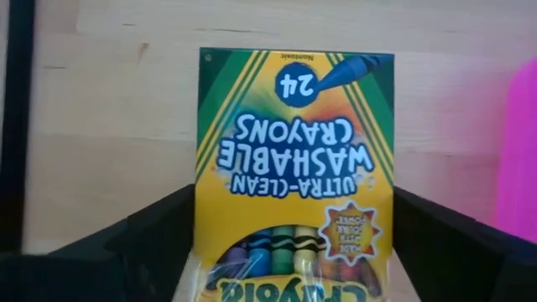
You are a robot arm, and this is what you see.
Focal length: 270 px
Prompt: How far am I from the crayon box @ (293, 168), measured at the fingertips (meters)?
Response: Approximately 0.019 m.

